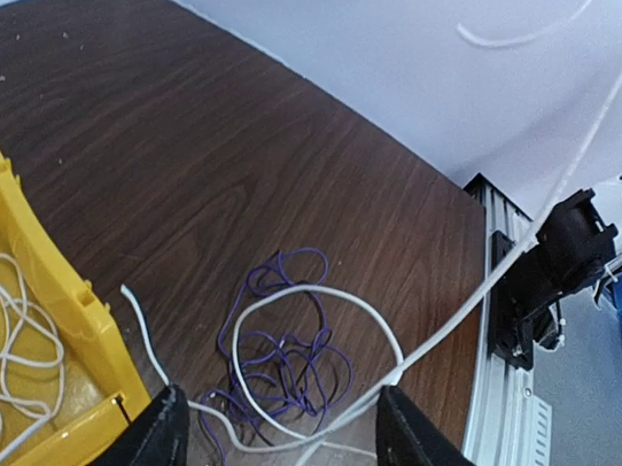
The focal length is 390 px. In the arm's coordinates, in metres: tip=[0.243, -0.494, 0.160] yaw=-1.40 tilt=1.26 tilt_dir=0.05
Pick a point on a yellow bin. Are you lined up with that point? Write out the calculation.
Yellow bin: at (15, 207)
Where the gripper would land if it went straight down: (190, 463)
Error right in the image ≈ -0.120 m
Error up in the image ≈ 0.083 m
Image right, in the arm's axes = (cos(yaw), sin(yaw)) = (cos(-1.40), sin(-1.40)) = (0.170, -0.985)
Image up, in the arm's axes = (-sin(yaw), cos(yaw)) = (0.985, 0.170)
Move = error right × image right + error up × image up = -0.120 × (0.170, -0.985) + 0.083 × (0.985, 0.170) = (0.061, 0.132) m
Target = tip + move = (0.243, -0.494) + (0.061, 0.132) = (0.304, -0.362) m
Distance to move = √(0.061² + 0.132²) = 0.145 m
Lined up (within 0.02 m)? 0.145 ≥ 0.02, so no
